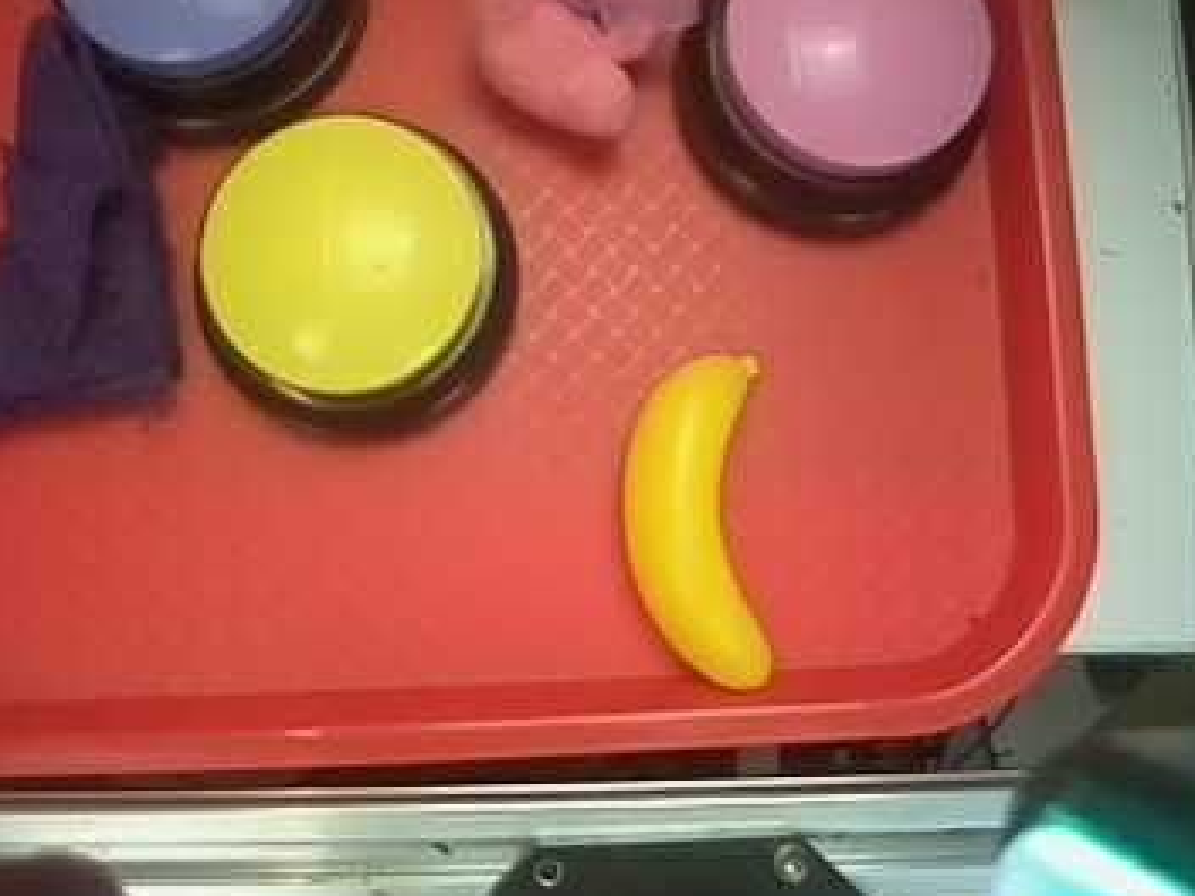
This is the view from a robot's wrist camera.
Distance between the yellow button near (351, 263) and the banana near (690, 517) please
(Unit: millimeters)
106 mm
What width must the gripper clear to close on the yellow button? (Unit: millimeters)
80 mm
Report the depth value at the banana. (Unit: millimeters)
288 mm
